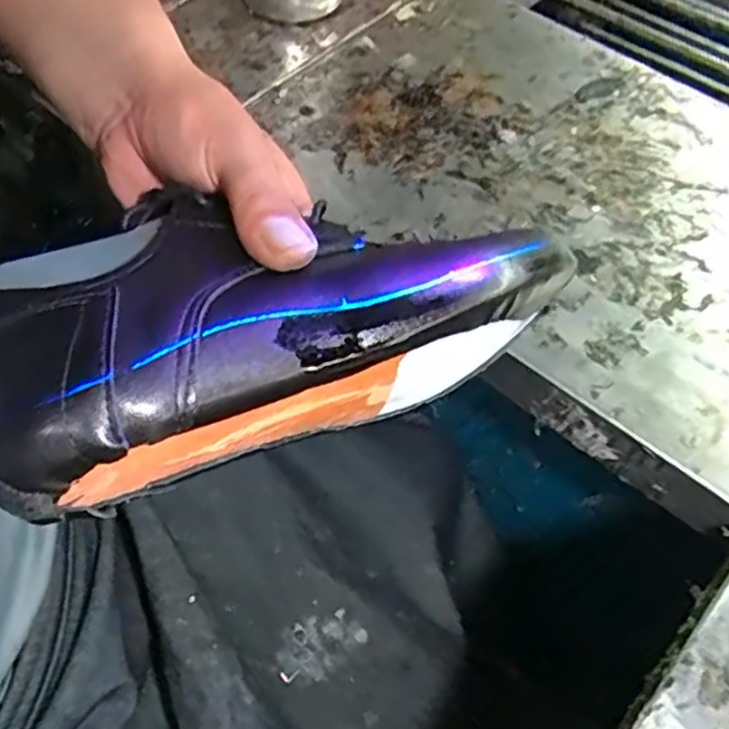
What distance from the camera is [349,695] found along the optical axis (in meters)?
0.488

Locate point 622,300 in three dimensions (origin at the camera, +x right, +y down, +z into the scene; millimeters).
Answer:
(156, -39, 468)

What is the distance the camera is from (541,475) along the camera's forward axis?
0.559 metres

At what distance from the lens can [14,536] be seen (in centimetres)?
33.8

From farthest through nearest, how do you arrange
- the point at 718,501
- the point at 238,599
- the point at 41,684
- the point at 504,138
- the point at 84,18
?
the point at 504,138 > the point at 238,599 > the point at 718,501 > the point at 41,684 > the point at 84,18

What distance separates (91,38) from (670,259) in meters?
0.372

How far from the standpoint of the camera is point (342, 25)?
61.3cm

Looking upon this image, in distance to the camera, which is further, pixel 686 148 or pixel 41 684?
pixel 686 148

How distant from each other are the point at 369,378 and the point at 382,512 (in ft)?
1.037

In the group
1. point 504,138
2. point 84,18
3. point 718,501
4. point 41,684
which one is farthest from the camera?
point 504,138

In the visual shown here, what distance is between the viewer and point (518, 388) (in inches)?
17.73

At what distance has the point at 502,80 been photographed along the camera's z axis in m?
0.583

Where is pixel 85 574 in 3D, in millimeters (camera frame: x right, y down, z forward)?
(-167, 125, 401)

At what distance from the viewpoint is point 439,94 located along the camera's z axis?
0.565 meters

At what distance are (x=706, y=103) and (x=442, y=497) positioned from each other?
0.370 metres

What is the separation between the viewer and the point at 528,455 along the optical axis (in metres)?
0.562

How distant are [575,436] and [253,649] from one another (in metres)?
0.251

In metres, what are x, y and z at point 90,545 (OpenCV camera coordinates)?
(-0.167, 0.110, 0.409)

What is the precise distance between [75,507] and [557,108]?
48.5 cm

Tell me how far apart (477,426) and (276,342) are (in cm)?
38.2

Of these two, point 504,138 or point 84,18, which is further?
point 504,138

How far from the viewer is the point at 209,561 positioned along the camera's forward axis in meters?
0.473

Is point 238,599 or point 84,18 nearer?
point 84,18
